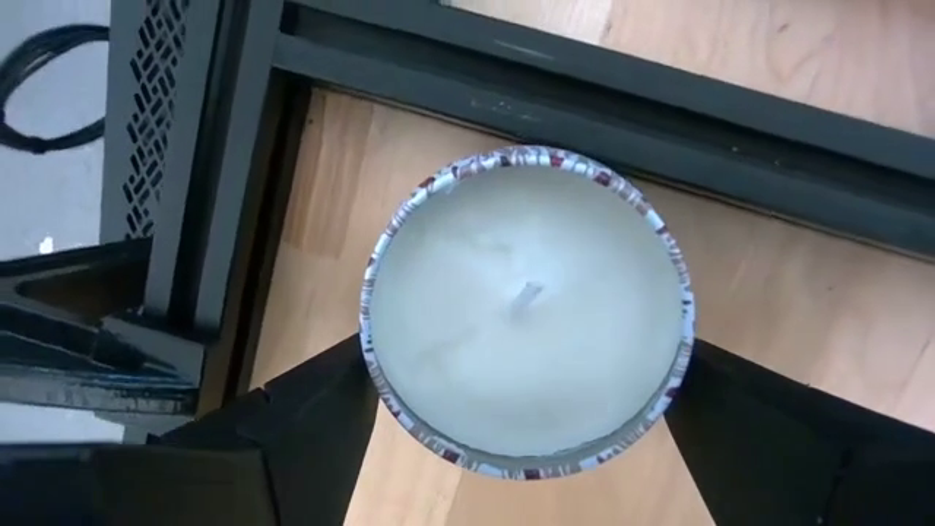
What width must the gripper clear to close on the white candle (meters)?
0.055

